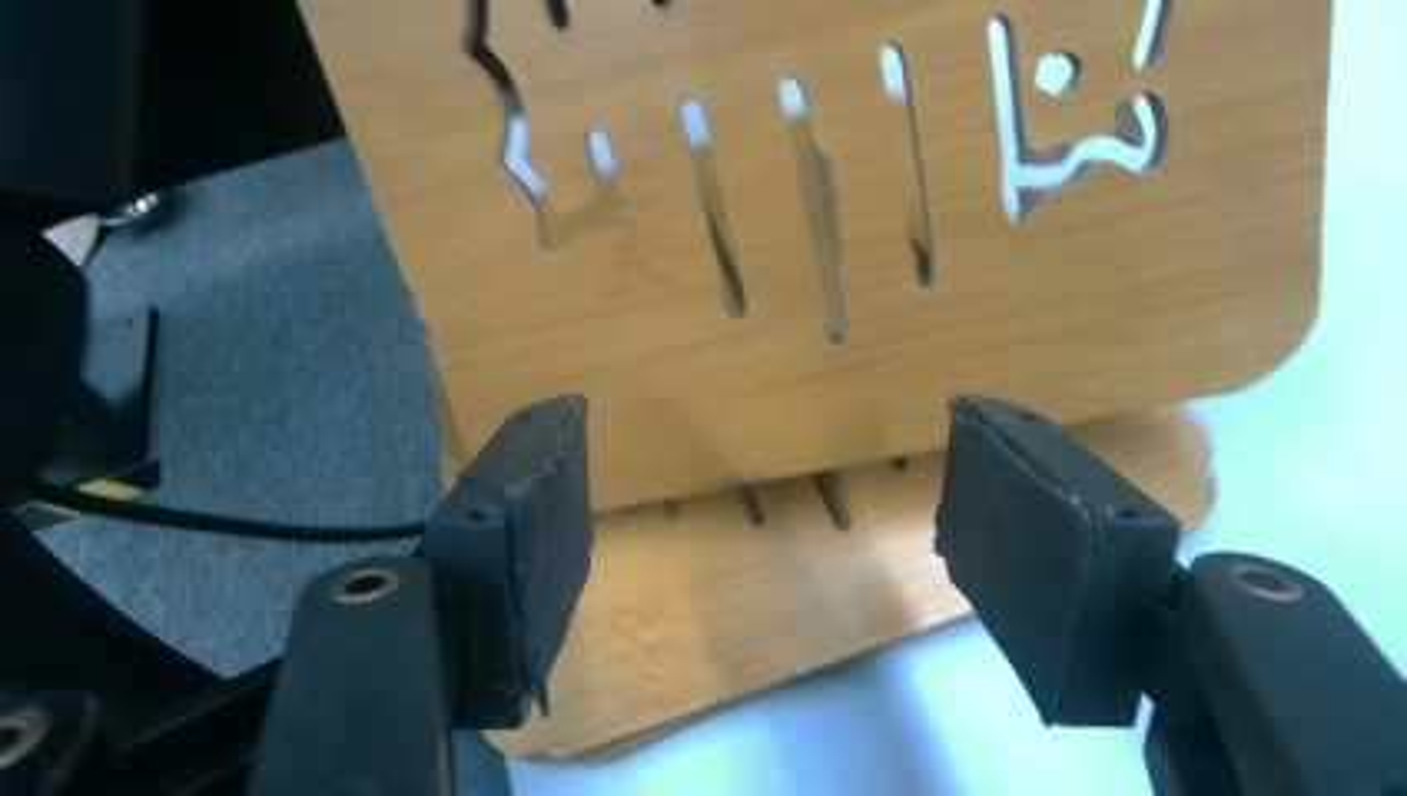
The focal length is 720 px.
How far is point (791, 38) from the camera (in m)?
0.08
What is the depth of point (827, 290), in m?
0.09
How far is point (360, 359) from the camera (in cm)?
114.6
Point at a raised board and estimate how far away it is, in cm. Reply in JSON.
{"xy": [864, 184], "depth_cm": 8.9}
